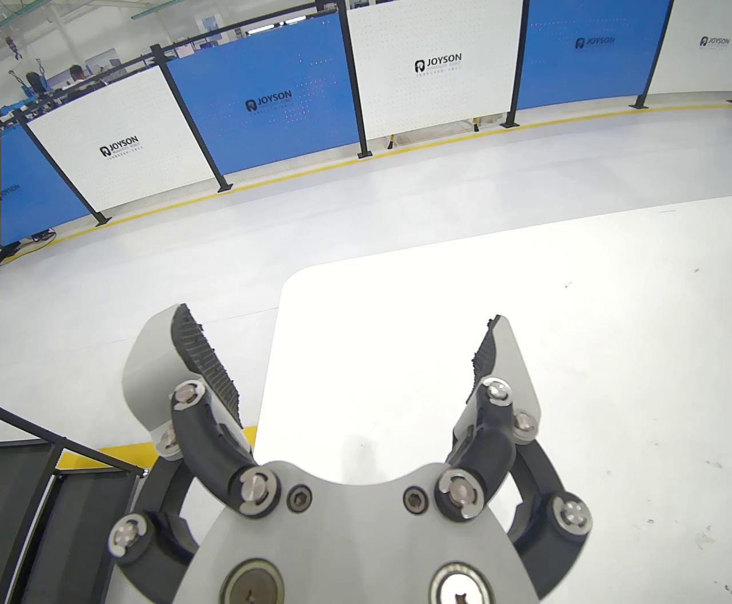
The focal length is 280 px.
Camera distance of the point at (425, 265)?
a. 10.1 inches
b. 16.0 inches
b
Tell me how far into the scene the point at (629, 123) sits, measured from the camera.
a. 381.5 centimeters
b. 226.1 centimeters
b
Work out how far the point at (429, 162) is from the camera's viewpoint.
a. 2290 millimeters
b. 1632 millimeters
a
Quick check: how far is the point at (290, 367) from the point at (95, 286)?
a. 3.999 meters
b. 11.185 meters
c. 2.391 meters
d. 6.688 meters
c
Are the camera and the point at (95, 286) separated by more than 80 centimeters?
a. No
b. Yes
b
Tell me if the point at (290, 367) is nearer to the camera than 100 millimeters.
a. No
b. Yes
a
